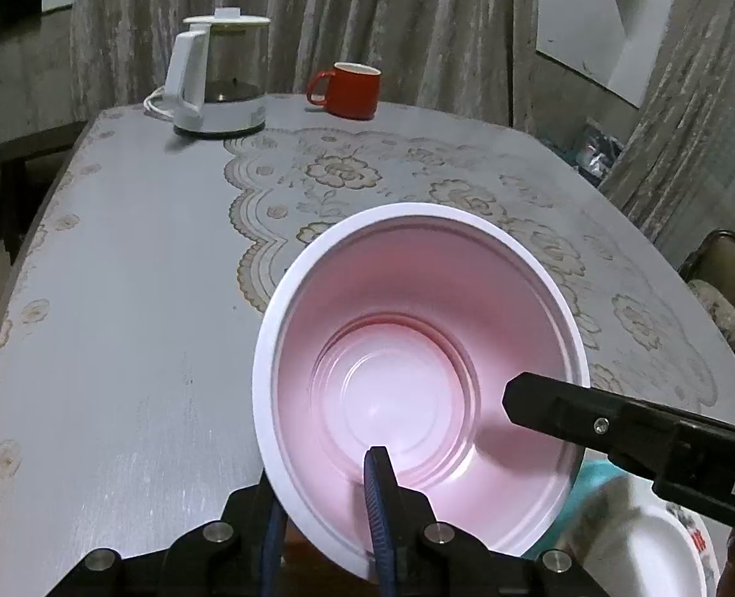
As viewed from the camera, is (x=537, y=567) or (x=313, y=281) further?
(x=313, y=281)

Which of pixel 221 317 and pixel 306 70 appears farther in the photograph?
pixel 306 70

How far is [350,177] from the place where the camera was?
447 millimetres

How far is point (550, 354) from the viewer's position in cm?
13.7

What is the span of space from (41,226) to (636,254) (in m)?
0.827

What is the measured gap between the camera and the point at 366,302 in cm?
14.5

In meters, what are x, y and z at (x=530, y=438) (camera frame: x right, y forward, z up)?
(0.063, 0.132, -0.051)

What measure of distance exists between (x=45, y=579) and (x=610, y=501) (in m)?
0.322

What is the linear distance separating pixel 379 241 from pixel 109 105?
1.826 meters

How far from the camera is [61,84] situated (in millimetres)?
1147

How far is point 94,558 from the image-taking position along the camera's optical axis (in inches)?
2.02

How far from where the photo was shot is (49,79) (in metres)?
1.101

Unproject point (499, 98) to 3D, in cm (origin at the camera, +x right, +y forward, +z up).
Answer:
(64.6, 163.2, 97.3)

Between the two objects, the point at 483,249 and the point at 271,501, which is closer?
the point at 271,501

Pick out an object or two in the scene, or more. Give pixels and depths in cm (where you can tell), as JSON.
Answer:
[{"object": "flowered white plate", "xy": [641, 578]}, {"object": "red mug", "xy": [348, 91], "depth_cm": 57.9}, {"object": "white kettle", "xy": [221, 81], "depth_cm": 43.3}, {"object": "tabletop", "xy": [125, 304], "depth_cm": 24.6}]

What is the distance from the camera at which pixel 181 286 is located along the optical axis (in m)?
0.269

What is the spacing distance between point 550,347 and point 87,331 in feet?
0.904

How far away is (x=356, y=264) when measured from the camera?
0.424 ft
